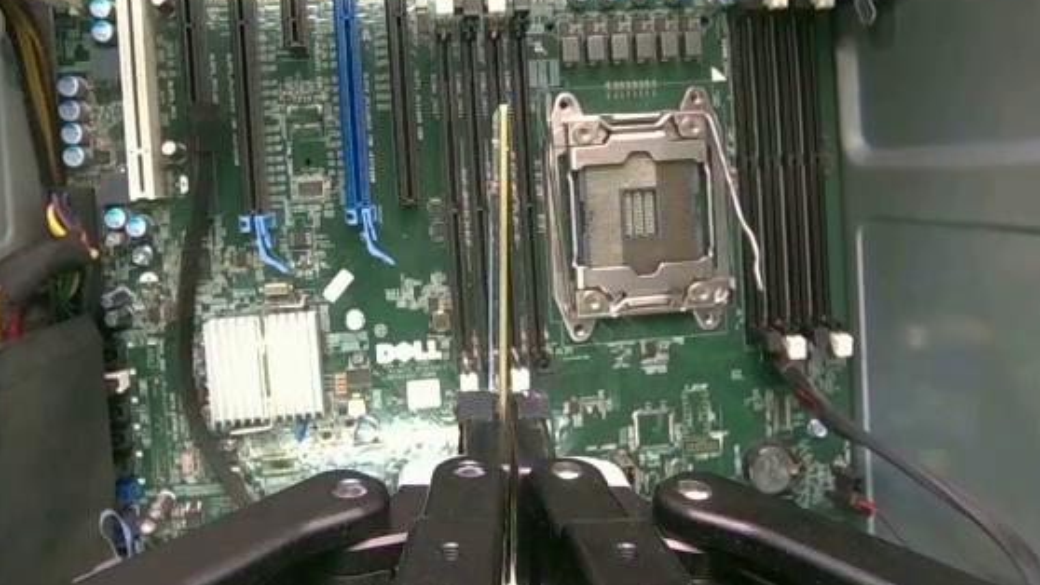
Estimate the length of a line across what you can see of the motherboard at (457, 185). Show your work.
Real size ≈ 30.6 cm
Edge pixels: (102, 209), (836, 160)
Size in pixels = √((836 - 102)² + (209 - 160)²) = 736 px
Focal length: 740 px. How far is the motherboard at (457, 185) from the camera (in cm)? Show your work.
Depth = focal length × real size / size in pixels = 740 × 30.6 / 736 = 30.8 cm
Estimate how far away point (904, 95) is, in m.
0.282
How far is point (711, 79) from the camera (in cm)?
31.1
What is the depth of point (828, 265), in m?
0.314
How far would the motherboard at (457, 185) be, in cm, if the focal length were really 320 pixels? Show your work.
Depth = focal length × real size / size in pixels = 320 × 30.6 / 736 = 13.3 cm
